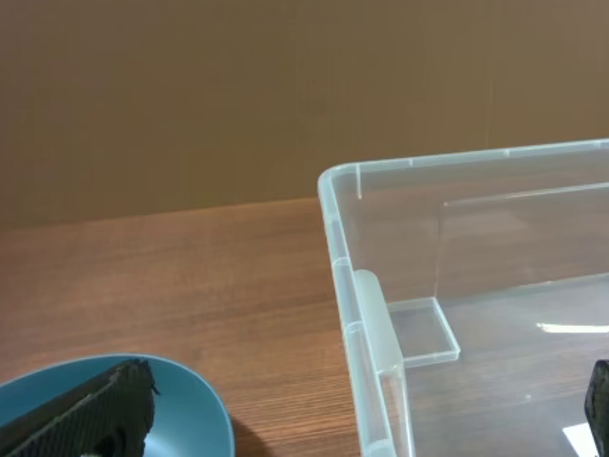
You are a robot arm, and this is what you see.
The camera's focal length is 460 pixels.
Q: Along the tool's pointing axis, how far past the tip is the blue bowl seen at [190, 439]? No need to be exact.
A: 12 centimeters
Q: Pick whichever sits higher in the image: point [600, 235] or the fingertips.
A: point [600, 235]
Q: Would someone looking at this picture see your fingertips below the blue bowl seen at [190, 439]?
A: no
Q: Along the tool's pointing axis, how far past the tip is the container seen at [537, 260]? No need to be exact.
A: 28 centimeters
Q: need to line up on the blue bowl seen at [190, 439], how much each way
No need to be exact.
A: left: 11 centimeters / down: 17 centimeters
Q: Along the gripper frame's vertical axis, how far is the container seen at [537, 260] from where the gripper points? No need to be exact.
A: down: 14 centimeters
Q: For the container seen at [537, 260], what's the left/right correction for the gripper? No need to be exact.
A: right: 15 centimeters
